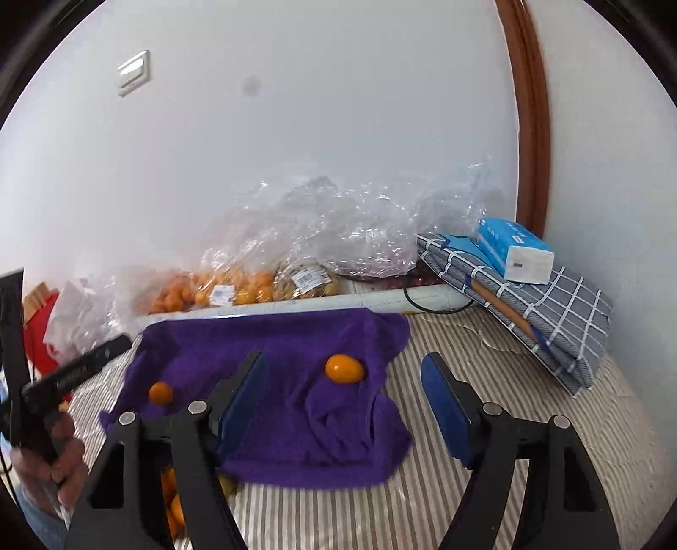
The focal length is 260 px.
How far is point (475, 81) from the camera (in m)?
0.341
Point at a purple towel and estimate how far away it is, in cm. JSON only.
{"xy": [316, 432], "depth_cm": 22.2}
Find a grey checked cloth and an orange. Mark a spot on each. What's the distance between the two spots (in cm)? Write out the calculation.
Grey checked cloth: pixel (567, 312), depth: about 26.7 cm
Orange: pixel (344, 369), depth: about 26.2 cm
Difference across the image: about 32.0 cm
Depth difference = 26.7 - 26.2 = 0.5 cm
Distance = sqrt(difference across the image^2 + depth difference^2) = sqrt(32.0^2 + 0.5^2) = 32.0 cm
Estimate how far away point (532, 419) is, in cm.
19.5
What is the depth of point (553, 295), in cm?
29.9
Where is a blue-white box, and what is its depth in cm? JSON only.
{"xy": [518, 254], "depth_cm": 30.8}
